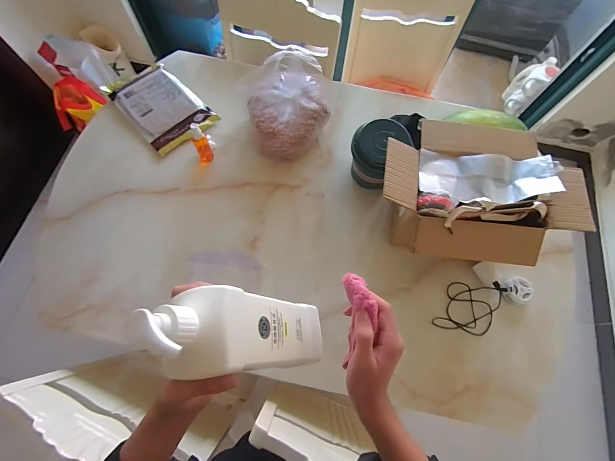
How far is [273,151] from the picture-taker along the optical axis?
2.718 feet

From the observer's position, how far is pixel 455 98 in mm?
2092

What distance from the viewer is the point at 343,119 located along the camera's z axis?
2.850ft

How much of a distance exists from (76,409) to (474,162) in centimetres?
92.9

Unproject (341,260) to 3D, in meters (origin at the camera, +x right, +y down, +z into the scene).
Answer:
(0.081, 0.074, 0.748)

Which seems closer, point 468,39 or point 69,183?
point 69,183

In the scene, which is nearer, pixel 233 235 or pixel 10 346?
pixel 233 235

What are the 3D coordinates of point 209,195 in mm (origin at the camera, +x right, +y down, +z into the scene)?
(-259, -93, 816)

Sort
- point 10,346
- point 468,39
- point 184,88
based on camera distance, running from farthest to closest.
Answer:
point 468,39
point 10,346
point 184,88

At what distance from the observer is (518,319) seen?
27.92 inches

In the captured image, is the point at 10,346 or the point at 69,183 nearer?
the point at 69,183

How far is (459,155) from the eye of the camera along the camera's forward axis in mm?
670

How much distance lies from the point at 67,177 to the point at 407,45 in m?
1.160

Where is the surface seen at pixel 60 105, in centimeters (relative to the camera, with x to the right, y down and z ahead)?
(-111.4, -56.5, 139.3)

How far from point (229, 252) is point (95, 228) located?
36.5 cm

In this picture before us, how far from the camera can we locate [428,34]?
3.547 ft

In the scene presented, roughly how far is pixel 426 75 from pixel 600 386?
167.5 cm

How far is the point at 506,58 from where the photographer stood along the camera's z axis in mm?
2133

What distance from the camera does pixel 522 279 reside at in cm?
72.5

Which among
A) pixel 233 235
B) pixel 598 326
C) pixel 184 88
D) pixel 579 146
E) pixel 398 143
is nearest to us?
pixel 398 143

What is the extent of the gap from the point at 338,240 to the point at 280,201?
17.8 centimetres

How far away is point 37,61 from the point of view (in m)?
1.475

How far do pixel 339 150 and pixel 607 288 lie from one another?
164.3cm
